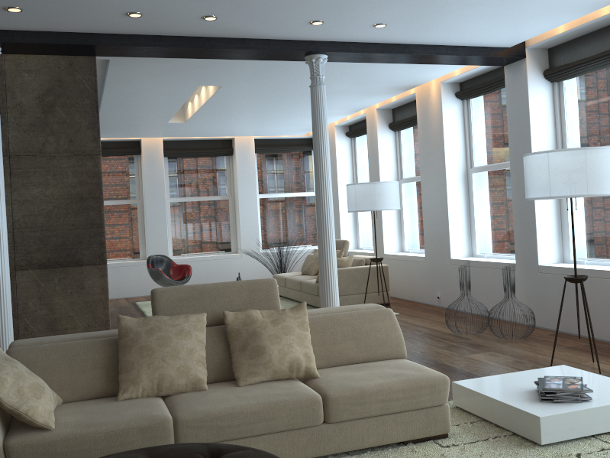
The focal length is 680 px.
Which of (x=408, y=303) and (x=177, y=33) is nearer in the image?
(x=177, y=33)

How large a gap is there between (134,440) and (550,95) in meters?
5.82

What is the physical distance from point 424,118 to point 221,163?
5.58m

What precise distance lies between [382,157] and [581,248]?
4349mm

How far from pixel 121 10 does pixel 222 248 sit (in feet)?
28.9

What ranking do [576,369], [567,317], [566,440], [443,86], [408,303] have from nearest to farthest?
[566,440] → [576,369] → [567,317] → [443,86] → [408,303]

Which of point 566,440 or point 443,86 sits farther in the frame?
point 443,86

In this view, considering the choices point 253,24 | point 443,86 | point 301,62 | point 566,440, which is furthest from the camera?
point 443,86

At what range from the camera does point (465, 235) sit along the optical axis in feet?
29.5

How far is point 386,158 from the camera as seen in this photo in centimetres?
1087

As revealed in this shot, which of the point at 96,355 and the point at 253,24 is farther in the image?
the point at 253,24

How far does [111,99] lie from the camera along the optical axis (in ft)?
28.8

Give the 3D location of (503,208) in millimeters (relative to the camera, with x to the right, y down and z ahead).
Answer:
(2440, -254, 8293)

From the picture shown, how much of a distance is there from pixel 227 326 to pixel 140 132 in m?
8.66

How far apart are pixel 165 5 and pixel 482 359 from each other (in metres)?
3.94

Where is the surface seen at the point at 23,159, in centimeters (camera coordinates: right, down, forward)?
(-249, -61, 599)

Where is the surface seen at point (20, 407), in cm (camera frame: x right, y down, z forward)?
(-133, 83, 320)

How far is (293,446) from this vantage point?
11.7ft

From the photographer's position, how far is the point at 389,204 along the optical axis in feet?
28.4

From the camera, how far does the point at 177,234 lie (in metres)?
13.5

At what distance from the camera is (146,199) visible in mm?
12965

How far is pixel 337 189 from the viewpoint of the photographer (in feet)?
41.4

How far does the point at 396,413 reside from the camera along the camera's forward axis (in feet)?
12.4
